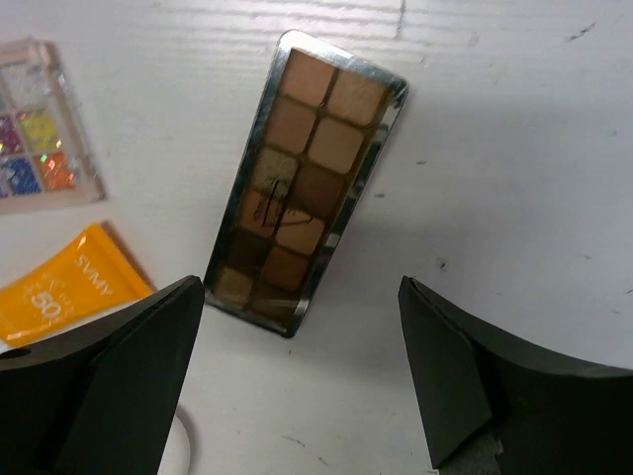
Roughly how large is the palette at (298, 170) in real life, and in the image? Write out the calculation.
Actual size ≈ 13.0 cm
Opposite edges: (236, 315), (349, 53)
Apparent size = √((349 − 236)² + (315 − 53)²) = 285 px
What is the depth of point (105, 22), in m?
0.16
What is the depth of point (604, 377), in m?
0.05
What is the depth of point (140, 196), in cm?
18.5
